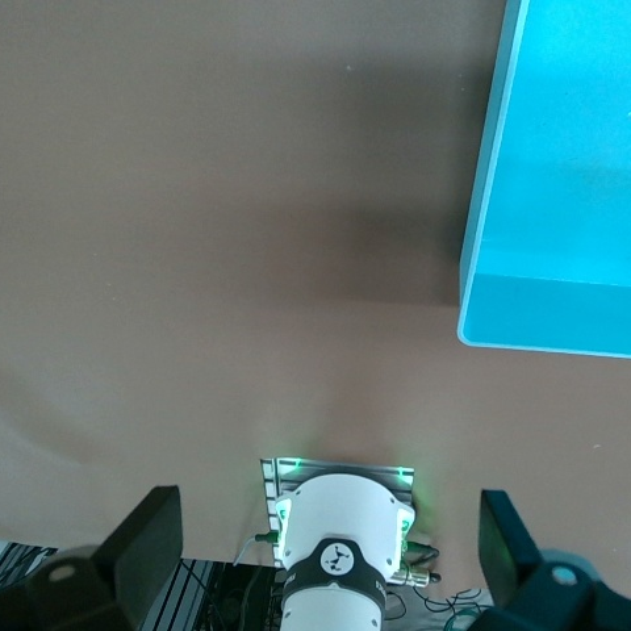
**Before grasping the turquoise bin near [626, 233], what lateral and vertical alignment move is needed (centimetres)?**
Right 23.9 centimetres, up 10.0 centimetres.

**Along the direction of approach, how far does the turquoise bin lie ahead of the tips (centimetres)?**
About 29.0 centimetres.

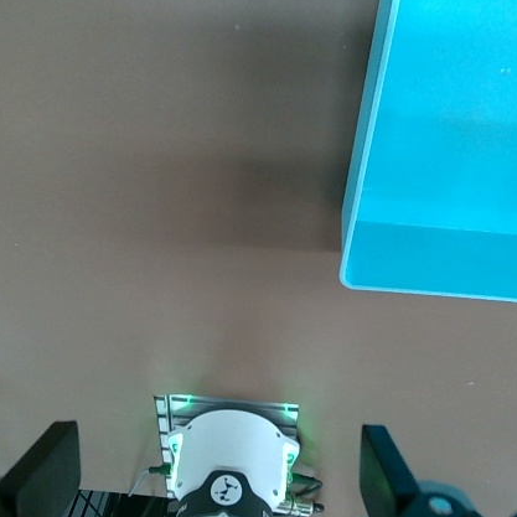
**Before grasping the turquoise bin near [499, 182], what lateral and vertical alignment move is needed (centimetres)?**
Right 23.9 centimetres, up 10.0 centimetres.

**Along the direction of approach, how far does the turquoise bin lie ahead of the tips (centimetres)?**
About 29.0 centimetres.

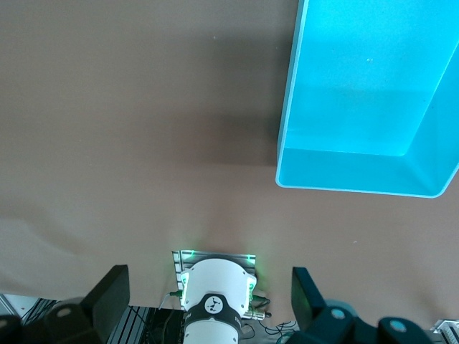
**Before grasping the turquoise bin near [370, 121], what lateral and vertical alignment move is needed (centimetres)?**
Right 23.5 centimetres, up 10.9 centimetres.

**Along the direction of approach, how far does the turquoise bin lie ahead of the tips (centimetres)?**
About 28.7 centimetres.

